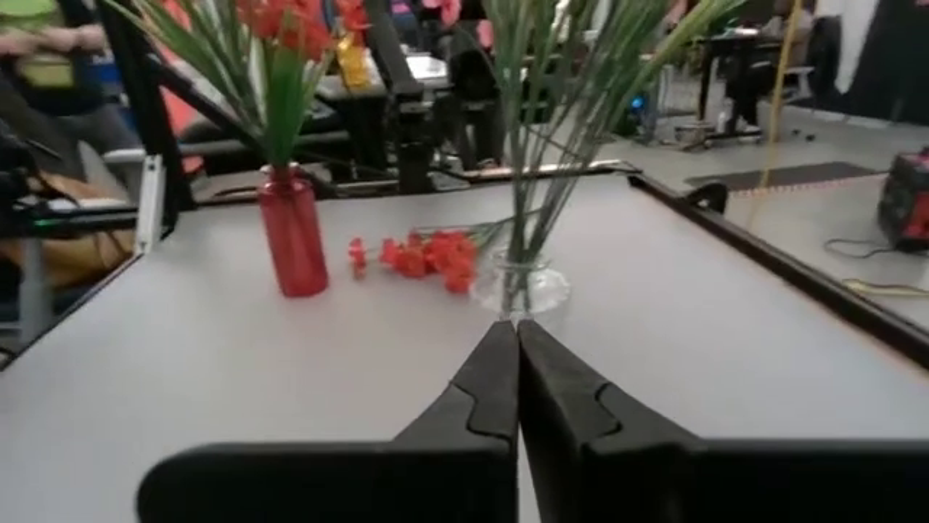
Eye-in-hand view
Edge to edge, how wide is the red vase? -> Something like 5.1 centimetres.
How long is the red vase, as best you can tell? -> That's around 12.9 centimetres.
